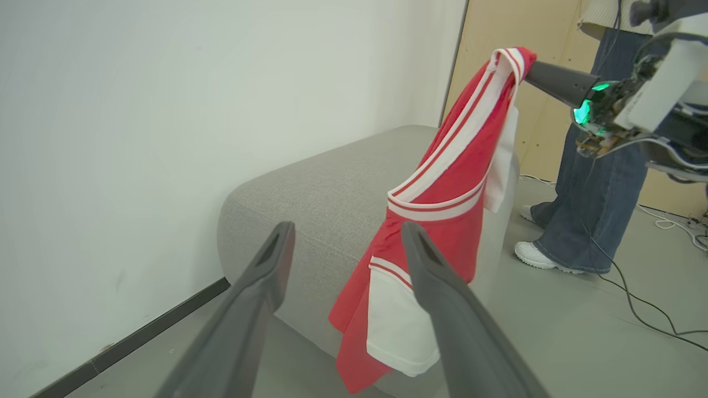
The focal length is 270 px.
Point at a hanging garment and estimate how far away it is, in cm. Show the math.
Location: (443, 220)
Edge pixels: (387, 198), (479, 238)
Size in pixels = sqrt((479 - 387)^2 + (238 - 198)^2) = 100 px
Actual size: about 9.6 cm
Distance = focal length * actual size / size in pixels = 270 * 9.6 / 100 = 25.9 cm
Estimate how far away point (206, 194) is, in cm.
61.8
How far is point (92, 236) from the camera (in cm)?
45.7
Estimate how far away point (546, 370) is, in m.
0.607
